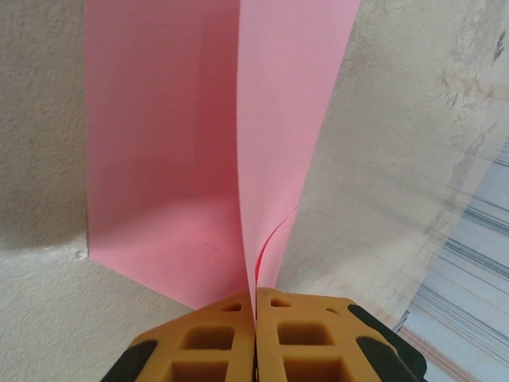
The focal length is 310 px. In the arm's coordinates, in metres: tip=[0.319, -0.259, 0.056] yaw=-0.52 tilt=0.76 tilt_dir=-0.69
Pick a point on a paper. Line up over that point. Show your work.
Paper: at (160, 143)
Where the gripper would land: (189, 243)
Gap right in the picture ≈ -0.004 m
Gap up in the picture ≈ 0.041 m
Picture right, in the arm's axes = (cos(yaw), sin(yaw)) = (cos(-0.52), sin(-0.52)) = (0.868, -0.497)
Picture up, in the arm's axes = (-sin(yaw), cos(yaw)) = (0.497, 0.868)
Move = gap right * picture right + gap up * picture up = -0.004 * (0.868, -0.497) + 0.041 * (0.497, 0.868) = (0.017, 0.038) m
Goal = tip + move = (0.319, -0.259) + (0.017, 0.038) = (0.336, -0.221) m
Length of the move = sqrt(0.017^2 + 0.038^2) = 0.042 m
Lined up before the move (within 0.02 m)? 0.042 >= 0.02, so no
